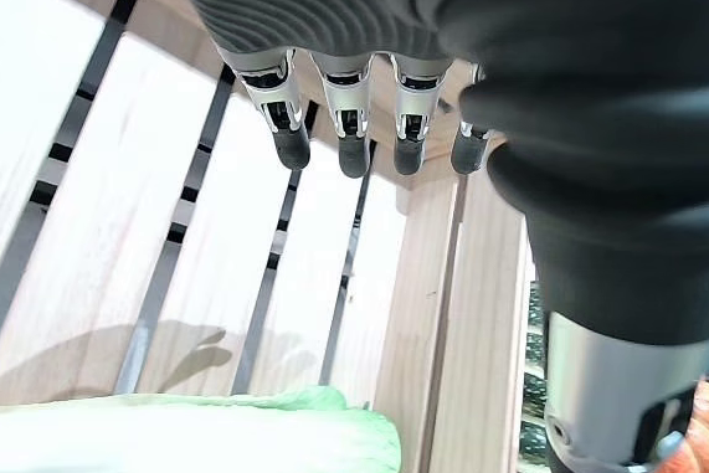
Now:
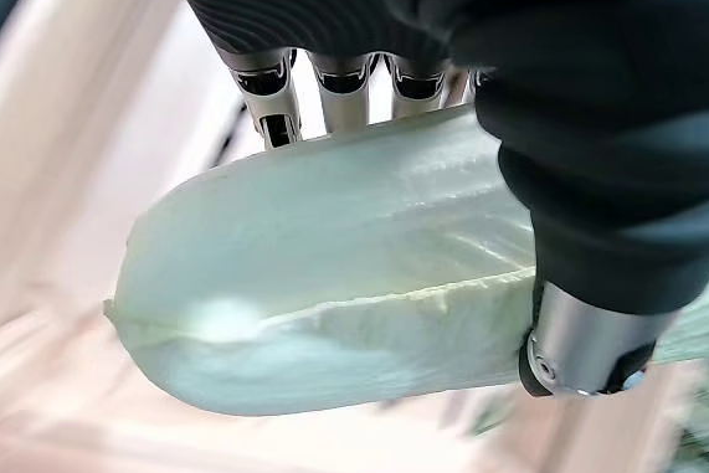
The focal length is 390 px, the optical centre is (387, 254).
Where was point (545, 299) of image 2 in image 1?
on the gripper
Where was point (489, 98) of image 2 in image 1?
on the gripper
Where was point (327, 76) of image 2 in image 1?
on the gripper
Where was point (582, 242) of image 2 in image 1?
on the gripper
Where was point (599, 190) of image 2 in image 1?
on the gripper
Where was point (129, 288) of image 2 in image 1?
out of view
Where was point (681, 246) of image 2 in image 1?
on the gripper
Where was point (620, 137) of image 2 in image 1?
on the gripper
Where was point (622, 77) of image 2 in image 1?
on the gripper
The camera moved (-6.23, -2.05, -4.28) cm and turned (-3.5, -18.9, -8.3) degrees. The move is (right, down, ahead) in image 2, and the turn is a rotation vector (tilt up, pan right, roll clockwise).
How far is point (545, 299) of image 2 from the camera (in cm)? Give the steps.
Match in image 1: it moves with the camera, so can't triangulate
Estimated depth ≈ 8.3 cm
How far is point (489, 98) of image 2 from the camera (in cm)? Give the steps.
Match in image 1: it moves with the camera, so can't triangulate
Estimated depth ≈ 6.0 cm
